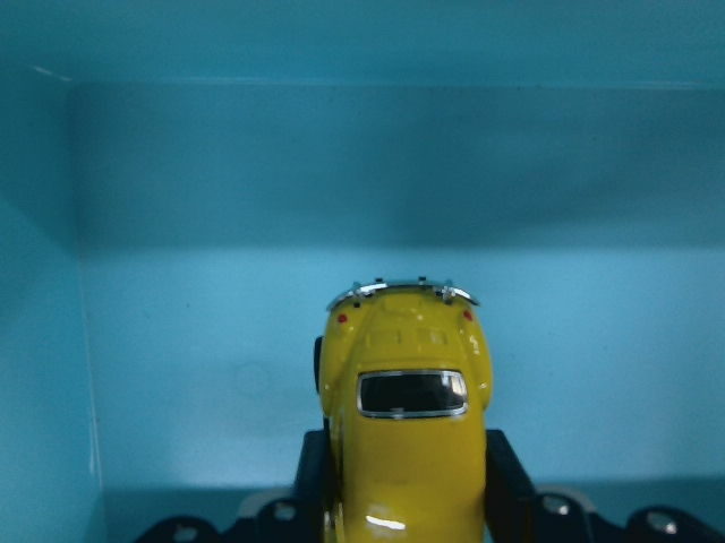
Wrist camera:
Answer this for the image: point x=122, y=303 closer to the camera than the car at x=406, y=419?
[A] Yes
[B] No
B
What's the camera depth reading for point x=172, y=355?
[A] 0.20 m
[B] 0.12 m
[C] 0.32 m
A
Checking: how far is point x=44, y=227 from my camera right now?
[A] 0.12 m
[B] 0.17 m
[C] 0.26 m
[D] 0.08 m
B
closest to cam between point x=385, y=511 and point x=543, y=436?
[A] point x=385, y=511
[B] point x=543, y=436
A
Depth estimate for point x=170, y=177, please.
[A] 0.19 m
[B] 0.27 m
A
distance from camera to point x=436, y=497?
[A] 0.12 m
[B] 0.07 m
A
